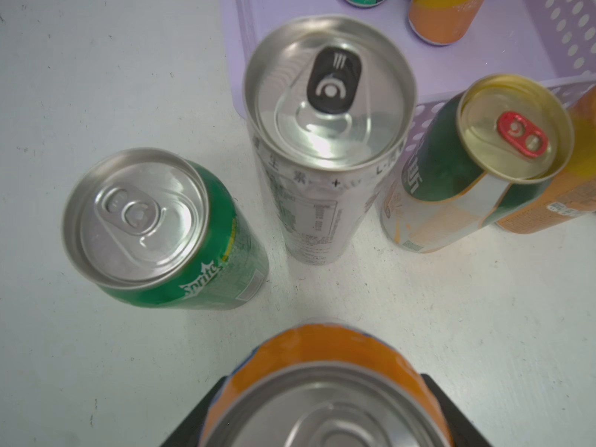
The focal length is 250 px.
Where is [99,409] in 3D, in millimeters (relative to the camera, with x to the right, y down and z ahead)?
(-145, 128, 185)

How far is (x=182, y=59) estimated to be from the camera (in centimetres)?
27.3

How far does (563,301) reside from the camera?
7.95 inches

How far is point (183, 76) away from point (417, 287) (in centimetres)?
29.2

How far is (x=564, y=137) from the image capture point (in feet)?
0.385

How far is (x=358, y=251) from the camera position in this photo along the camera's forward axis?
0.215m

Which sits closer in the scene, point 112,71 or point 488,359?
point 488,359

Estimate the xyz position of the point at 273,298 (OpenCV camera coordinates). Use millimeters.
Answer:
(-19, 59, 205)

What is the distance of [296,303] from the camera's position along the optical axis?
203 millimetres

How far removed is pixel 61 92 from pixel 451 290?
1.311ft

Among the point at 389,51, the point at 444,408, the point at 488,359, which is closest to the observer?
the point at 444,408

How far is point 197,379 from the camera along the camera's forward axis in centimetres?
18.9

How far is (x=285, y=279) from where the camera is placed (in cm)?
20.9

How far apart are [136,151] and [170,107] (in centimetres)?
17.5

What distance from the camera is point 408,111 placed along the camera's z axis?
8.4cm

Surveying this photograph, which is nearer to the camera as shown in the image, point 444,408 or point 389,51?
point 444,408

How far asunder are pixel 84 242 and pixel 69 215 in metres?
0.012

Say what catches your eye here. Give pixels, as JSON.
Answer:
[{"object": "held orange can", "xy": [321, 347]}]
